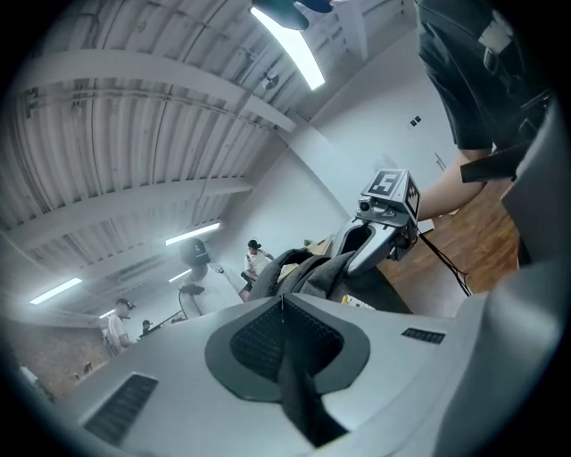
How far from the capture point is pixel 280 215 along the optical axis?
3.076m

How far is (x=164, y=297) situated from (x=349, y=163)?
20.213 ft

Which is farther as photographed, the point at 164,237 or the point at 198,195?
the point at 164,237

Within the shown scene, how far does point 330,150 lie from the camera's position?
204.4 centimetres

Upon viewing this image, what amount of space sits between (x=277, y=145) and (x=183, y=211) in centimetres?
245.6

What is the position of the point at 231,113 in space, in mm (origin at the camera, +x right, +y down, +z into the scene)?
(-705, -1526, 1471)

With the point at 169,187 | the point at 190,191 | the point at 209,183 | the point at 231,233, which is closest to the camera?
the point at 169,187

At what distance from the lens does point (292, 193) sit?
9.236 feet

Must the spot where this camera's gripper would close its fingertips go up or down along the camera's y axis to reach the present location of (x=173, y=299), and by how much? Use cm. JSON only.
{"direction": "down", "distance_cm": 242.7}

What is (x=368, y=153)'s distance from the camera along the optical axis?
6.209 feet

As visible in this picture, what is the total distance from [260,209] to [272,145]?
148.7cm

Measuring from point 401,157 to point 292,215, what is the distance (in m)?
2.345

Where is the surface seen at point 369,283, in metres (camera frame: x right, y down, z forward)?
(0.126, 0.085, 0.169)

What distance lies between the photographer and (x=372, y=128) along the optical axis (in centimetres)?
173.9

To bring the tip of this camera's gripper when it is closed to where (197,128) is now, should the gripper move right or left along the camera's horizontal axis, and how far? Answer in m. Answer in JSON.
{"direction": "left", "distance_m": 1.133}

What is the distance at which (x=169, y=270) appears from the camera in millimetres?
3607

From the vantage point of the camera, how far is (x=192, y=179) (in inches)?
80.72

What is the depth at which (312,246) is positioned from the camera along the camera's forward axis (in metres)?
2.891

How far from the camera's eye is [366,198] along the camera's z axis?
218 millimetres

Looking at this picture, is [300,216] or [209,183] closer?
[209,183]

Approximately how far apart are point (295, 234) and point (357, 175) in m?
1.744

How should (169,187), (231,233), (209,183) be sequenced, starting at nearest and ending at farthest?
(169,187) < (209,183) < (231,233)

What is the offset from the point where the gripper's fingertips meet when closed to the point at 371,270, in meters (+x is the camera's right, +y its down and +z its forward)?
(0.128, 0.016, 0.072)

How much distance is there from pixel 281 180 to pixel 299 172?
1.426 feet

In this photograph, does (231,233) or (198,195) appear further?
(231,233)

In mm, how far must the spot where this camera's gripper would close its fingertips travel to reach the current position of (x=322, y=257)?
100

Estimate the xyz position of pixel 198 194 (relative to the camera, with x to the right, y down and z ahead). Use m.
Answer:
(-1.428, -0.527, 2.039)
